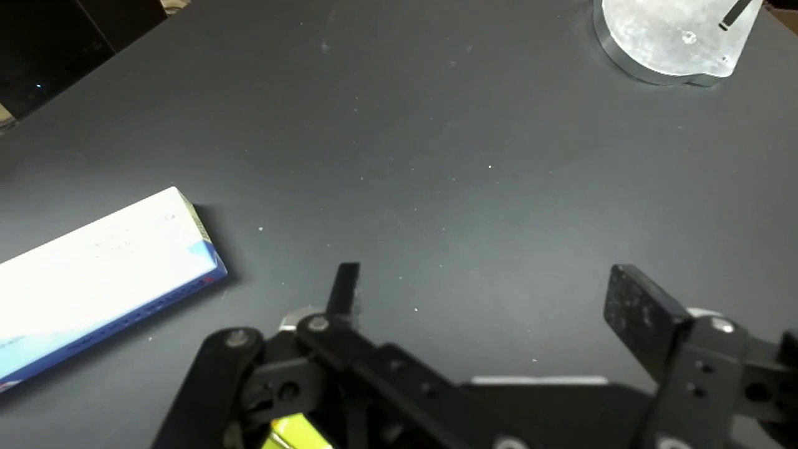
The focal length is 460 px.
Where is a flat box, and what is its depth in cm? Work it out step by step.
Position in the image: (106, 280)
Edges: (64, 235), (114, 333)
Apparent size = √((114 − 64)² + (333 − 235)²) = 110 px
Real size ≈ 7.9 cm
Distance = focal length × real size ÷ apparent size = 460 × 7.9 ÷ 110 = 33.0 cm
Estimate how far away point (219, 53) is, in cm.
43.4
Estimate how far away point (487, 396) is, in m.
0.090
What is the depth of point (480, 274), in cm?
41.6
